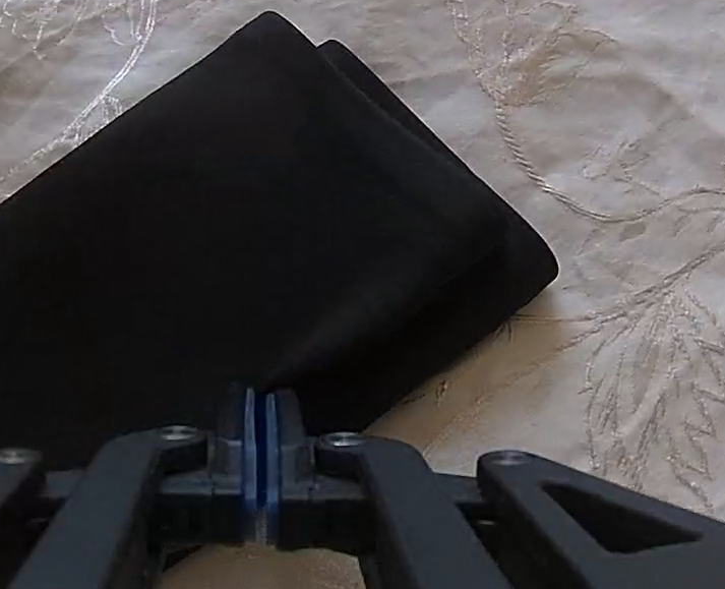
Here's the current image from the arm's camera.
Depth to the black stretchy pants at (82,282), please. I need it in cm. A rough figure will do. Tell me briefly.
Somewhere near 18 cm.
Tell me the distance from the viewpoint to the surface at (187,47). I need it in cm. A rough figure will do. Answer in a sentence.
The surface at (187,47) sits about 22 cm away.
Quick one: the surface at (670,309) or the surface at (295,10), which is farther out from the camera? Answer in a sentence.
It would be the surface at (295,10).
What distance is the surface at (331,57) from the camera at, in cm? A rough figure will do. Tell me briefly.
About 20 cm.
